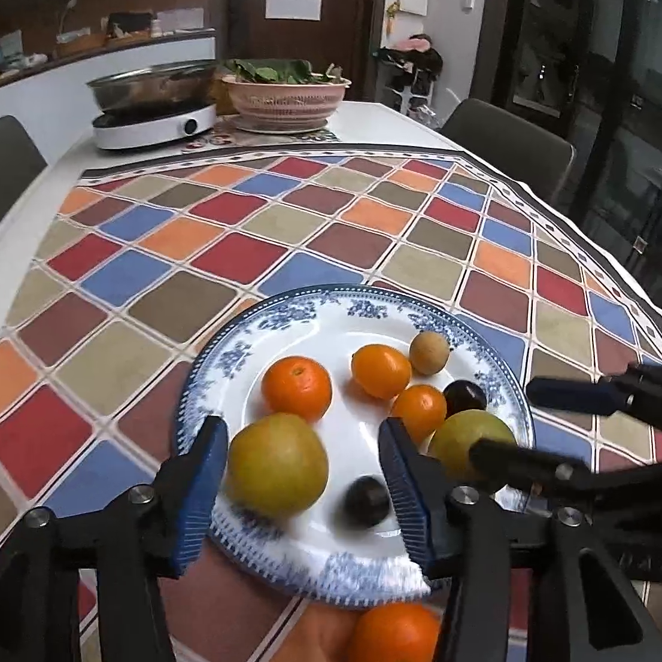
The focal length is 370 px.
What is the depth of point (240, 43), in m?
1.628
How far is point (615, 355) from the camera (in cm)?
26.4
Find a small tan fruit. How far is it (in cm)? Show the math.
Position in the image: (428, 348)
Edges: (426, 374), (432, 331)
Span in the image = √((432 - 426)² + (374 - 331)²) = 43 px
True span ≈ 2.8 cm
Distance = focal length · true span / span in the image = 370 · 2.8 / 43 = 24.1 cm
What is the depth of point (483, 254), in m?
0.361
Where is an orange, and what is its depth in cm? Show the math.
Position in the image: (295, 385)
Edges: (263, 377), (331, 396)
Span in the image = √((331 - 263)² + (396 - 377)²) = 71 px
True span ≈ 3.9 cm
Distance = focal length · true span / span in the image = 370 · 3.9 / 71 = 20.3 cm
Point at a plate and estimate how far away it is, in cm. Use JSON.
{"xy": [308, 555], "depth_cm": 15.0}
